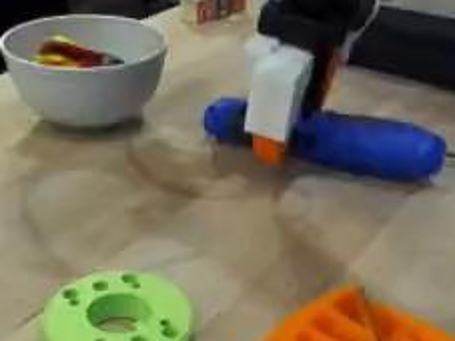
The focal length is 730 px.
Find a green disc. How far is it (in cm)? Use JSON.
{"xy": [119, 313], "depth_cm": 44.7}
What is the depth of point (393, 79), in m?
0.804
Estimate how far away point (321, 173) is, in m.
0.621
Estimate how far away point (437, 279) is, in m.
0.500
